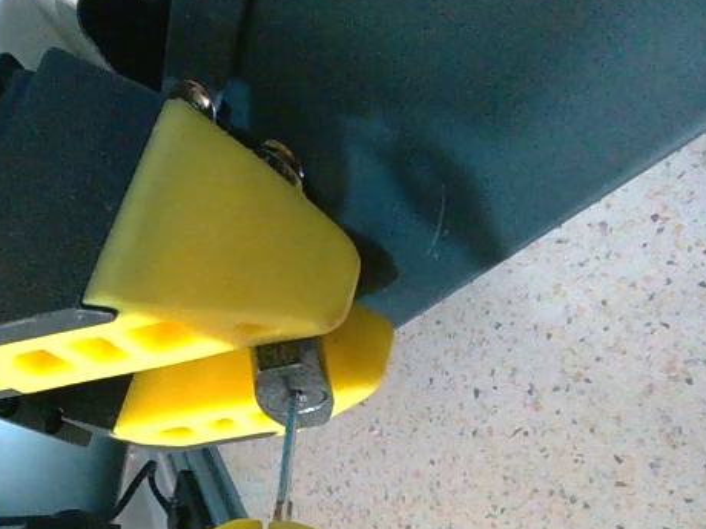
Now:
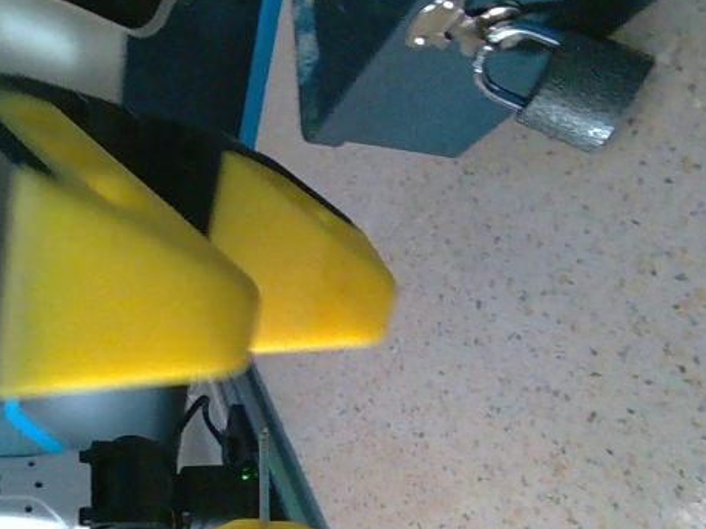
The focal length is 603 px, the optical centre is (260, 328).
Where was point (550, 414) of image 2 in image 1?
[566, 522]
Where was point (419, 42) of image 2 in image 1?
hidden
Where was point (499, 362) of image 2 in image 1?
[502, 458]
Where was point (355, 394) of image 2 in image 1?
[327, 474]
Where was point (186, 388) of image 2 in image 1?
[126, 445]
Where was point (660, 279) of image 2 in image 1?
[697, 389]
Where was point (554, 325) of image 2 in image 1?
[569, 425]
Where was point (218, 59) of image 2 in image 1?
hidden
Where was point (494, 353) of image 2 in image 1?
[497, 448]
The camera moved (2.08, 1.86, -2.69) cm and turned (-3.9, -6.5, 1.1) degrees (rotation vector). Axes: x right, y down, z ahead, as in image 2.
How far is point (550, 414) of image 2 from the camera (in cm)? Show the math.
Match in image 1: (566, 522)
Lens distortion: small
With the camera's turn undone = (566, 522) rotated by (3.9, 6.5, -1.1) degrees = (654, 482)
Parallax in x = 654 - 550 = 104 px
Pixels from centre = 654 - 260 = 394 px
Depth = (focal length * move right - pixels from centre * move ahead) / parallax = (603 * 2.08 - 394 * (-2.69)) / 104 = (1254.24 - (-1059.86)) / 104 = 2314.1 / 104 = 22.3 cm
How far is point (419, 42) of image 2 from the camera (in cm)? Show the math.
Match in image 1: hidden, so can't triangulate
Estimated depth: about 19.4 cm
